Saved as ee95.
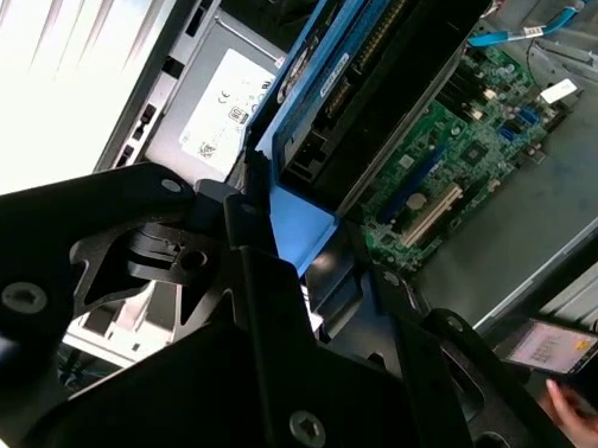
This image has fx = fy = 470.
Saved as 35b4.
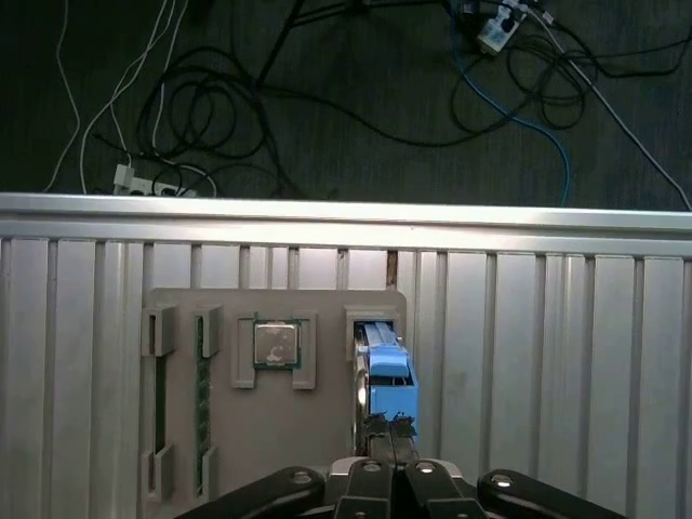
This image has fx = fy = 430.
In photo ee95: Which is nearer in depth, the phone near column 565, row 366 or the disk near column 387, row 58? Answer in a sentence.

The disk is nearer.

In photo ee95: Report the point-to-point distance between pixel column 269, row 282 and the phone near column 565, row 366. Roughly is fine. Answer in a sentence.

That's roughly 714mm.

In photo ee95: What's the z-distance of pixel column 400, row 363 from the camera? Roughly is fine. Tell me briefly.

90mm or so.

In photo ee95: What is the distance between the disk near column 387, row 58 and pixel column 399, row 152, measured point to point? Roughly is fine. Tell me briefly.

roughly 366mm

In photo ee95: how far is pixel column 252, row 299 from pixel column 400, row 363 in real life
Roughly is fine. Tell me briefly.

Approximately 32mm.

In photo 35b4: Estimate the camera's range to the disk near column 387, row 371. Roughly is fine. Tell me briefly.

Roughly 182mm from the viewpoint.

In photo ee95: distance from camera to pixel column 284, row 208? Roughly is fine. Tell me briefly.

Approximately 137mm.

